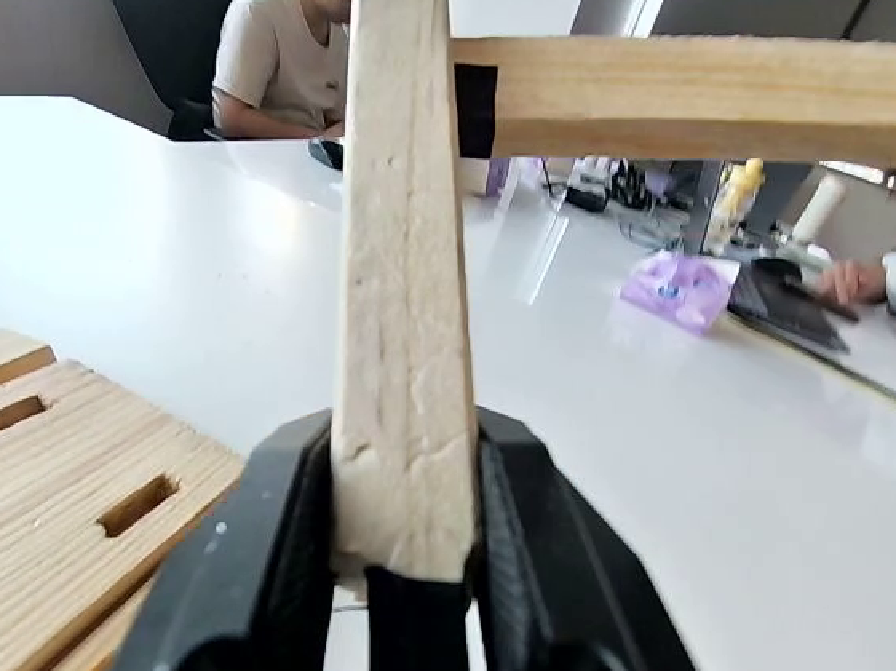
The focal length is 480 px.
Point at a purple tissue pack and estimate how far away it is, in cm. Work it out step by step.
Pixel: (684, 289)
Endpoints: (639, 262), (727, 304)
Apparent size = sqrt((727 - 639)^2 + (304 - 262)^2) = 98 px
Physical size: about 12.2 cm
Depth = focal length * physical size / apparent size = 480 * 12.2 / 98 = 59.8 cm
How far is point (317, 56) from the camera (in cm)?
128.2
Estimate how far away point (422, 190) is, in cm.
10.1
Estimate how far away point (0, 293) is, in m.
0.343
